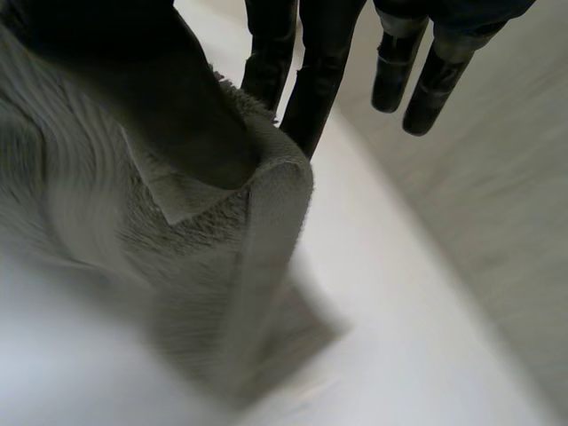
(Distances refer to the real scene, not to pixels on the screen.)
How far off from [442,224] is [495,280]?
127 millimetres

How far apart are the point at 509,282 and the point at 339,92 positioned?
547 millimetres

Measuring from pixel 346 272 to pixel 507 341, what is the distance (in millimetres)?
329

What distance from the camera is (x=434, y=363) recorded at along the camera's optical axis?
0.42 metres

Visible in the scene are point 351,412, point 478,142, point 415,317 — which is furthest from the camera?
point 478,142

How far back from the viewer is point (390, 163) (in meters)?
0.73

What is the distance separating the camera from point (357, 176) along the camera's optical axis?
2.117 ft

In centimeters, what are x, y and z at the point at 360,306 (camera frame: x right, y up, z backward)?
(9.4, -11.3, -41.0)

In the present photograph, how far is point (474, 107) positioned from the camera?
0.61m

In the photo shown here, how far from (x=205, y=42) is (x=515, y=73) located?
0.54m

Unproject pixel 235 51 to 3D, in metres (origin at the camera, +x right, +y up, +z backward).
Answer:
(-0.092, 0.322, -0.706)

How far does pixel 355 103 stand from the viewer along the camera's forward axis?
2.669 ft

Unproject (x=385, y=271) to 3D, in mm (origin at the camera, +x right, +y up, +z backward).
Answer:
(146, -85, -488)

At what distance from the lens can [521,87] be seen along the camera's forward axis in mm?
561

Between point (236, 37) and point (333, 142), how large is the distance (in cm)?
32.5

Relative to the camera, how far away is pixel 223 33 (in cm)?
73.0

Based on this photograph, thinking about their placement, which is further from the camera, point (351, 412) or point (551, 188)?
point (551, 188)

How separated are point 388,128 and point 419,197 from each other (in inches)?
6.60

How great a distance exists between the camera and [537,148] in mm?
539

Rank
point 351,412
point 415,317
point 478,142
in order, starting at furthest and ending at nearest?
1. point 478,142
2. point 415,317
3. point 351,412

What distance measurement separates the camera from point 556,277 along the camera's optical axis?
511 millimetres

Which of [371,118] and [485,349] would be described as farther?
[371,118]

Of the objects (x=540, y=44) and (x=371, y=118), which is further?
(x=371, y=118)
